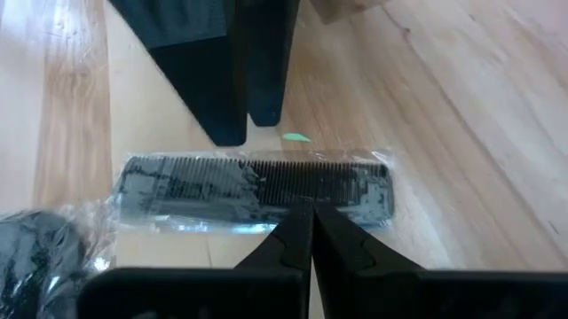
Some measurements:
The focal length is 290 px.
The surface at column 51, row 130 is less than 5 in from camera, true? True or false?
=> False
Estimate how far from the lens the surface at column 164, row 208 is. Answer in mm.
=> 131 mm
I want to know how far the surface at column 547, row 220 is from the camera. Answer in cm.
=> 10.1 cm
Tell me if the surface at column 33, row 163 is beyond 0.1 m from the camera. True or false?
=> True
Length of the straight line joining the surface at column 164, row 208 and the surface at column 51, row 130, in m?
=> 0.097 m
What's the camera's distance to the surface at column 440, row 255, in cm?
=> 10.3 cm
